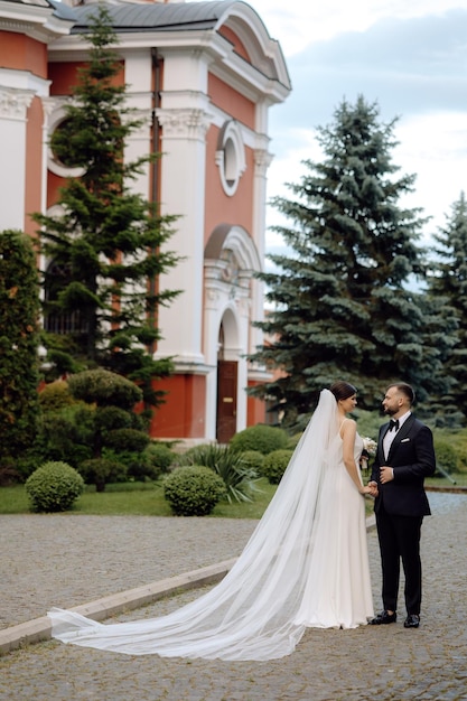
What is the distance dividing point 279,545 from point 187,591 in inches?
64.1

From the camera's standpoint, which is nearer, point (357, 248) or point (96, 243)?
point (96, 243)

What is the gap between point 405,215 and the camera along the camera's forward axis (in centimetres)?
3209

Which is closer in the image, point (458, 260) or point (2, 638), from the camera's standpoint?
point (2, 638)

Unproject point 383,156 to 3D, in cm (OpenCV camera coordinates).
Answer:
(376, -486, 3225)

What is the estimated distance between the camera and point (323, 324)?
31.6 m

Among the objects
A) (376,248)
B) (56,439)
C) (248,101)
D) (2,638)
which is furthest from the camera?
(248,101)

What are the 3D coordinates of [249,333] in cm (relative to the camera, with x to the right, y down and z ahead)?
(47, -52, 3897)

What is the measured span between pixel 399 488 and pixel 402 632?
113 centimetres

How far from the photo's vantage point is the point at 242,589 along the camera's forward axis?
33.1 feet

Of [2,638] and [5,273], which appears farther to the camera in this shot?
[5,273]

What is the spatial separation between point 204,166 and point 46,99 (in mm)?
4889

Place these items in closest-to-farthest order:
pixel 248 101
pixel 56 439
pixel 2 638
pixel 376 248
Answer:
pixel 2 638 < pixel 56 439 < pixel 376 248 < pixel 248 101

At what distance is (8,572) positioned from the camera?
12344mm

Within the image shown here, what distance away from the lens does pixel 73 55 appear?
35062 mm

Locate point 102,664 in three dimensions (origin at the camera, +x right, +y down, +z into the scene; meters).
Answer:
(-0.85, 2.04, 8.35)

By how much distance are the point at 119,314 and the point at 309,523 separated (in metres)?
16.3

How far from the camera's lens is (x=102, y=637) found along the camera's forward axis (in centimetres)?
916

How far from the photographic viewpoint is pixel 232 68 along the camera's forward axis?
121ft

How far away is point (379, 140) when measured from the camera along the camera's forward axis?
3212 centimetres

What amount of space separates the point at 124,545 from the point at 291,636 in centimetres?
574

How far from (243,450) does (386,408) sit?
16.8 metres

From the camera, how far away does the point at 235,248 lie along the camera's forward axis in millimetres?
37281
